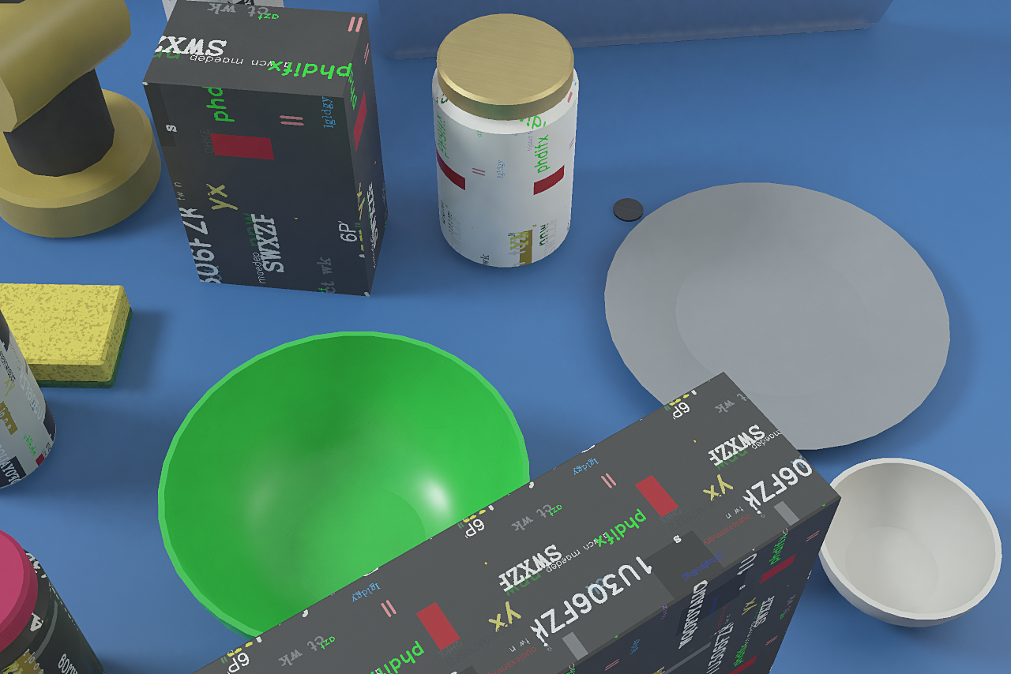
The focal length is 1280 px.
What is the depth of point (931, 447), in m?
0.714
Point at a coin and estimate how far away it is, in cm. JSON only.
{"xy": [628, 210], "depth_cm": 82.0}
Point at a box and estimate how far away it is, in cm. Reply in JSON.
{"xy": [272, 144], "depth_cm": 68.4}
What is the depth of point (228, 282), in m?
0.783
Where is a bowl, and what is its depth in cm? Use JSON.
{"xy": [328, 469], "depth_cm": 69.6}
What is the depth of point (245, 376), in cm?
66.0
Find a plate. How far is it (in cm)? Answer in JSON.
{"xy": [780, 309], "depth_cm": 76.8}
